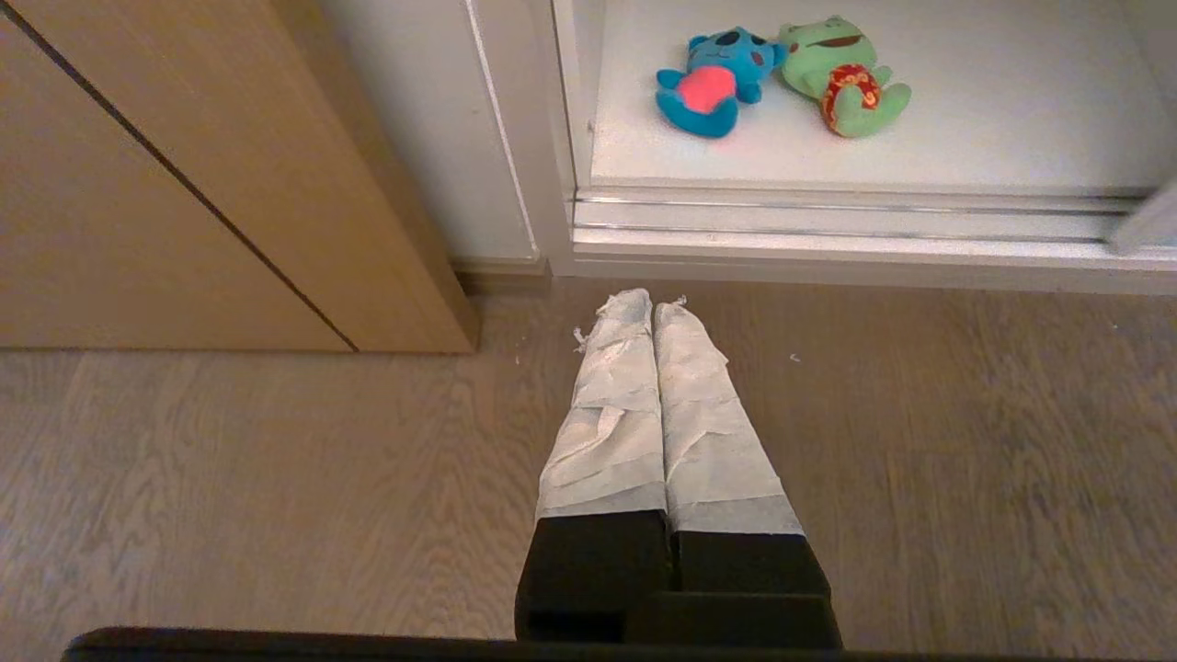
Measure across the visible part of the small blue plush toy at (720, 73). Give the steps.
Real size: about 16.2 cm
Edges: (672, 123), (756, 36)
Size in the image = sqrt((756 - 672)^2 + (123 - 36)^2) = 121 px
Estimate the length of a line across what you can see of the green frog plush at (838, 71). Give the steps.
Real size: about 10.5 cm
Edges: (812, 97), (869, 42)
Size in the image = sqrt((869 - 812)^2 + (97 - 42)^2) = 79 px
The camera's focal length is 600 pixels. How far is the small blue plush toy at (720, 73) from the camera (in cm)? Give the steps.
Distance from the camera = focal length * real size / size in the image = 600 * 16.2 / 121 = 80.3 cm
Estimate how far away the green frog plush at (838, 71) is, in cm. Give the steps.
Distance from the camera = focal length * real size / size in the image = 600 * 10.5 / 79 = 79.7 cm
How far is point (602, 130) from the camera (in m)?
0.86
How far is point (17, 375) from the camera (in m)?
0.86
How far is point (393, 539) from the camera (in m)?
0.72
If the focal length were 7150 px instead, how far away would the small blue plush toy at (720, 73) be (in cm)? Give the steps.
Distance from the camera = focal length * real size / size in the image = 7150 * 16.2 / 121 = 957.3 cm
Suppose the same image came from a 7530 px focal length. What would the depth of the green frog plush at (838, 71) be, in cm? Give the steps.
Distance from the camera = focal length * real size / size in the image = 7530 * 10.5 / 79 = 1000.8 cm
